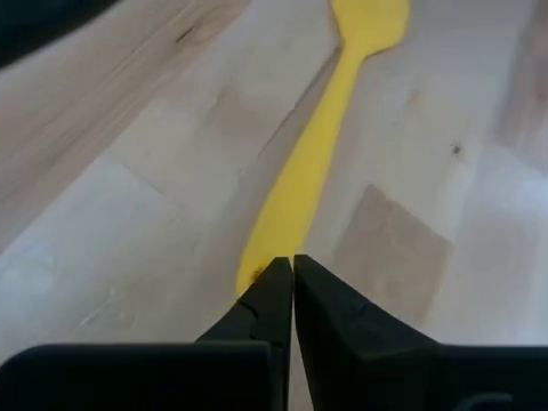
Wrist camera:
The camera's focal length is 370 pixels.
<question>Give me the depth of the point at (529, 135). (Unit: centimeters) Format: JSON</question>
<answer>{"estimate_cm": 20.9}</answer>
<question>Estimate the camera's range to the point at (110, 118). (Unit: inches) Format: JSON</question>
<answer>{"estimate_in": 5.0}</answer>
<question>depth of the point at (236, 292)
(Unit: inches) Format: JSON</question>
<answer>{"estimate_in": 4.8}</answer>
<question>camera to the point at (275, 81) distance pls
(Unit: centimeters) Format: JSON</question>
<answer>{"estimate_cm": 15.9}</answer>
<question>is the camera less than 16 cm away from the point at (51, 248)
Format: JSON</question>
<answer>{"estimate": true}</answer>
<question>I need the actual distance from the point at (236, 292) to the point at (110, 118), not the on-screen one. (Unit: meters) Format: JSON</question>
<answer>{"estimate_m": 0.075}</answer>
